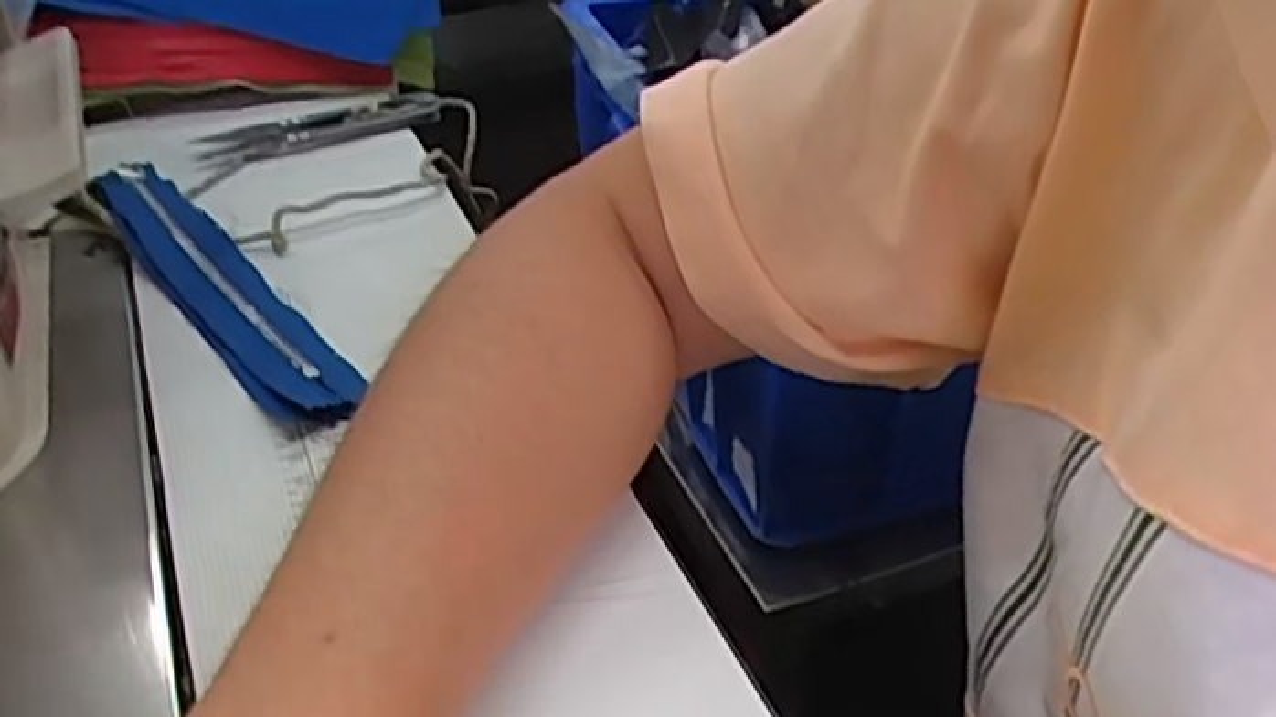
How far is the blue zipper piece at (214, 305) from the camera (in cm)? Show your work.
Opposite edges: (106, 173), (337, 419)
True size ≈ 11.6 cm
Size in the image = √((337 − 106)² + (419 − 173)²) = 337 px
Focal length ≈ 1110 px
Depth = focal length × true size / size in the image = 1110 × 11.6 / 337 = 38.2 cm
